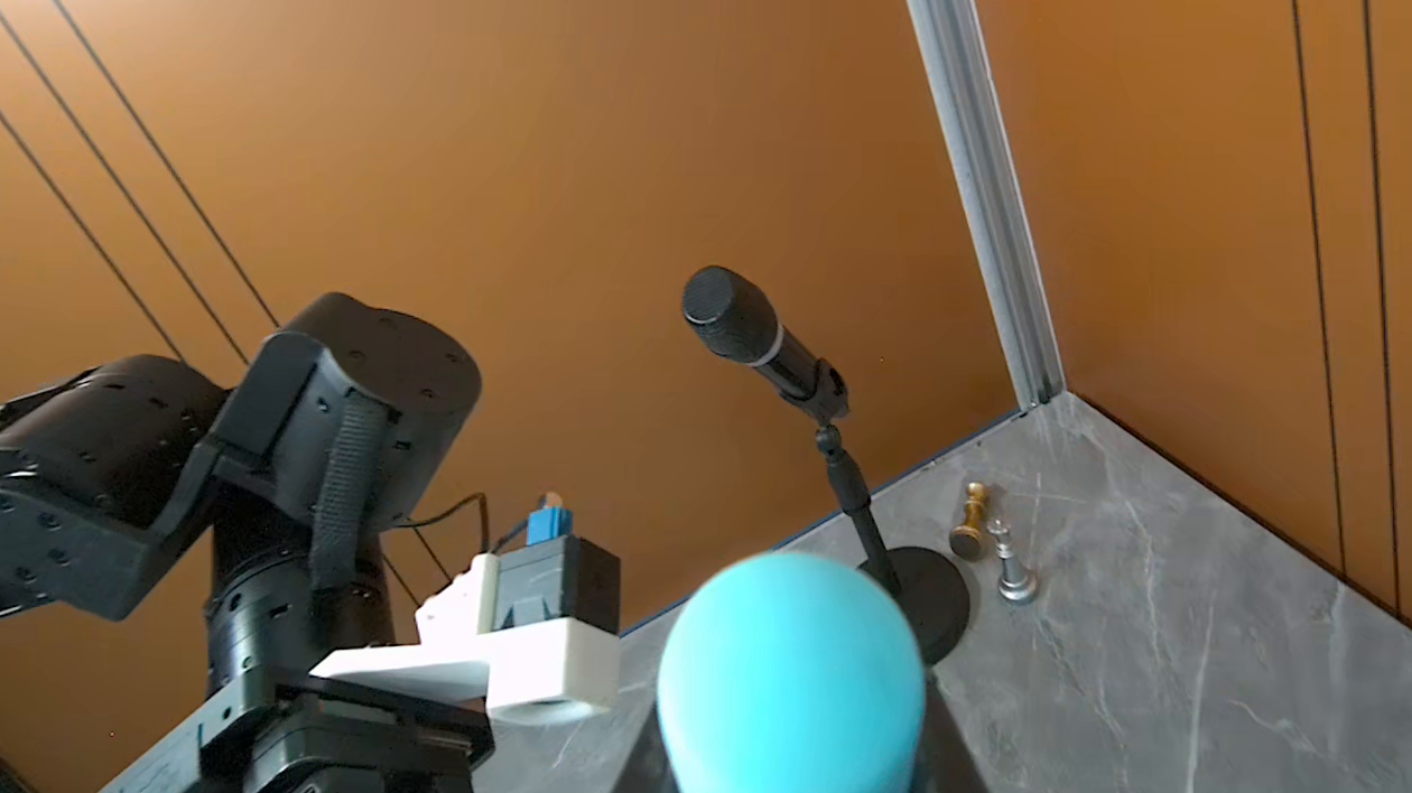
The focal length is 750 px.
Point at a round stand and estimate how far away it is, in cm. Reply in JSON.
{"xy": [934, 594], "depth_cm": 60.8}
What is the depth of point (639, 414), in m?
0.729
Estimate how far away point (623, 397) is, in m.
0.720
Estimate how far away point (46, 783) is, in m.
0.671
